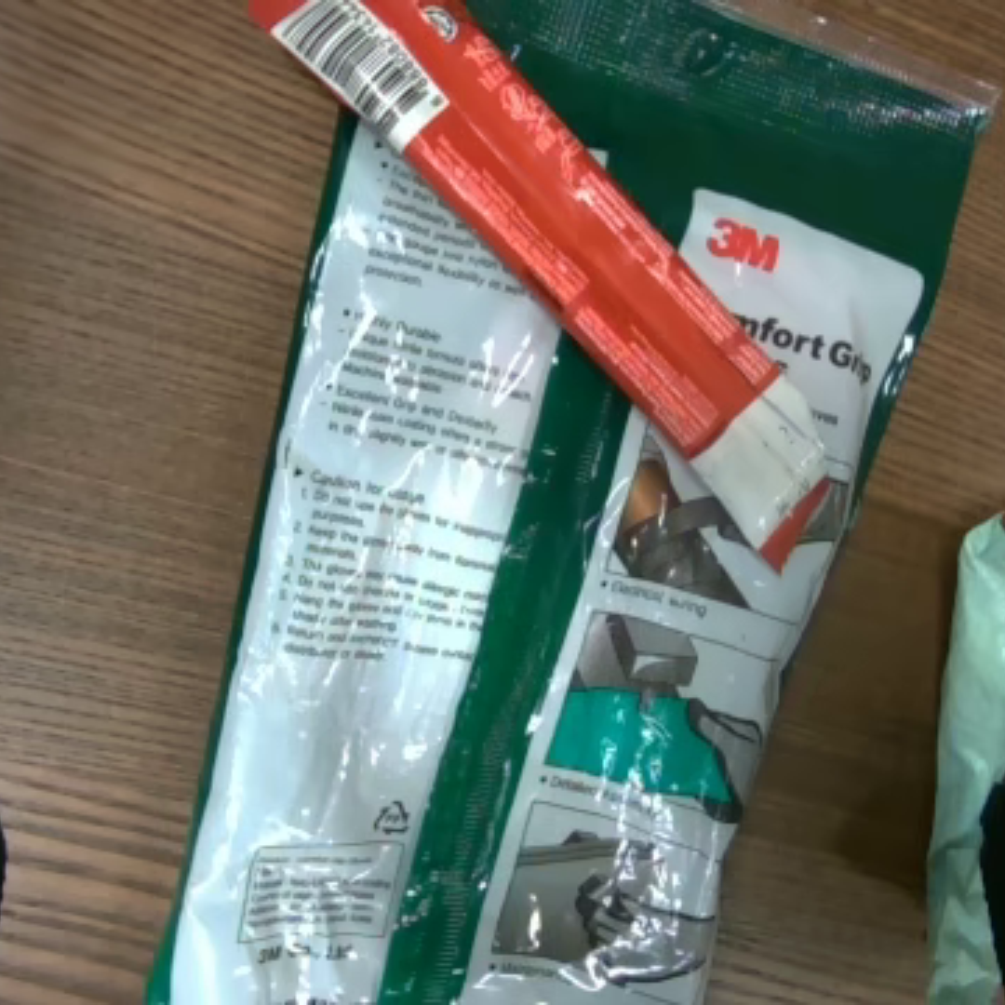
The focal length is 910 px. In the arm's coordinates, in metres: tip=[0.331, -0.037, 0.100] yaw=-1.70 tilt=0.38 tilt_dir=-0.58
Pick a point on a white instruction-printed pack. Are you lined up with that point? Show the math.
White instruction-printed pack: at (520, 626)
Spot straight below the gripper: (427, 606)
Offset right in the picture ≈ 0.021 m
Offset up in the picture ≈ -0.005 m
Picture right, in the arm's axes = (cos(yaw), sin(yaw)) = (cos(-1.70), sin(-1.70)) = (-0.129, -0.992)
Picture up, in the arm's axes = (-sin(yaw), cos(yaw)) = (0.992, -0.129)
Move = offset right * picture right + offset up * picture up = 0.021 * (-0.129, -0.992) + (-0.005) * (0.992, -0.129) = (-0.008, -0.020) m
Goal = tip + move = (0.331, -0.037) + (-0.008, -0.020) = (0.323, -0.057) m
Distance to move = sqrt((-0.008)^2 + (-0.020)^2) = 0.022 m
Lined up (within 0.02 m)? 0.022 >= 0.02, so no
